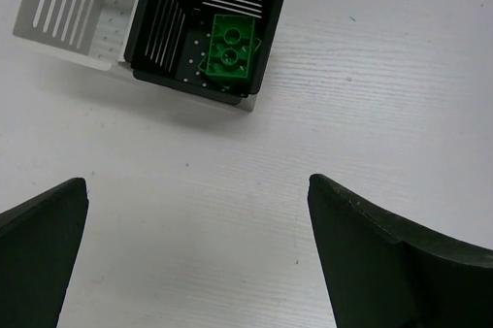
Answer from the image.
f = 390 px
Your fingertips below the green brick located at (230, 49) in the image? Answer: Yes.
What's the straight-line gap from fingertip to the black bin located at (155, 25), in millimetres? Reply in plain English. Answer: The fingertips are 147 mm from the black bin located at (155, 25).
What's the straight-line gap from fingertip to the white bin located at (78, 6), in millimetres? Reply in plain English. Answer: The fingertips are 226 mm from the white bin located at (78, 6).
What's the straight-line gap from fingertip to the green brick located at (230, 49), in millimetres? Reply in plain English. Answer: The fingertips are 161 mm from the green brick located at (230, 49).
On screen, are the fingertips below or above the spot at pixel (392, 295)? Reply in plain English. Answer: In the picture, the fingertips are above the spot at pixel (392, 295).
